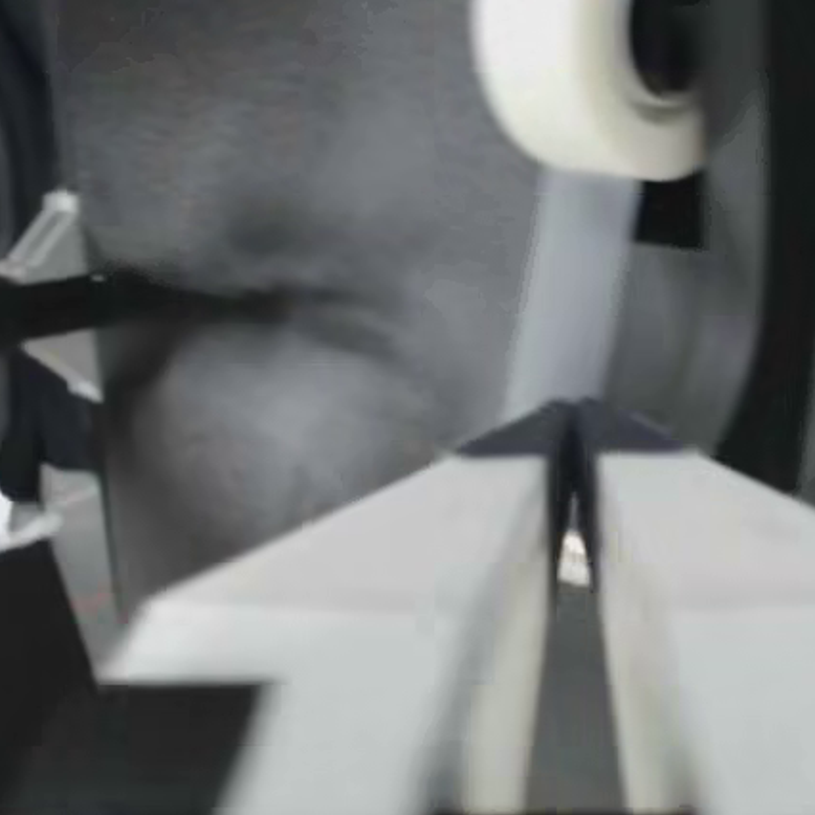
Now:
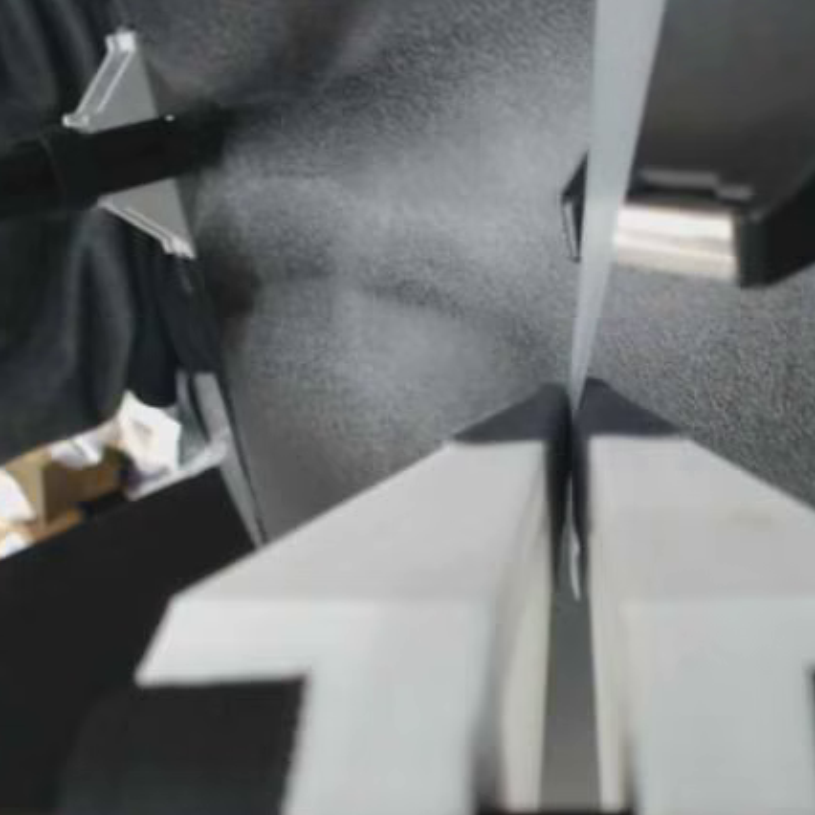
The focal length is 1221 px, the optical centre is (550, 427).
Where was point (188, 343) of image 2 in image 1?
[62, 446]
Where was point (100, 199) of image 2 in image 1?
[20, 344]
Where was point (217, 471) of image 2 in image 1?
[48, 541]
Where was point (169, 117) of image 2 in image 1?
[96, 277]
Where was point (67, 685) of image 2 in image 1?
out of view
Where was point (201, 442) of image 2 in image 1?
[35, 512]
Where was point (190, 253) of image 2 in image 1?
[96, 396]
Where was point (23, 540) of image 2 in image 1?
out of view
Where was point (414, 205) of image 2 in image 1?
[320, 400]
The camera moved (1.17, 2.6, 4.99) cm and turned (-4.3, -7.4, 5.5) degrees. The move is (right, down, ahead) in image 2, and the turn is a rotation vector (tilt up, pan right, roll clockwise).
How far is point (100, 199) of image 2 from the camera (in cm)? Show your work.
In image 1: (20, 344)
Lens distortion: small
Without the rotation = (20, 344) rotated by (4.3, 7.4, -5.5) degrees = (186, 299)
Parallax in y = 299 - 199 = 100 px
Pixels from centre = 299 - 427 = -128 px
Depth = (focal length * move down - pixels from centre * move ahead) / parallax = (1221 * 2.6 - (-128) * 4.99) / 100 = (3174.6 - (-638.72)) / 100 = 3813.32 / 100 = 38.1 cm
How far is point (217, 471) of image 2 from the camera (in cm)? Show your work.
In image 1: (48, 541)
Lens distortion: small
Without the rotation = (48, 541) rotated by (4.3, 7.4, -5.5) degrees = (234, 484)
Parallax in x = 234 - 217 = 17 px
Pixels from centre = 234 - 550 = -316 px
Depth = (focal length * move right - pixels from centre * move ahead) / parallax = (1221 * 1.17 - (-316) * 4.99) / 17 = (1428.57 - (-1576.84)) / 17 = 3005.41 / 17 = 176.8 cm
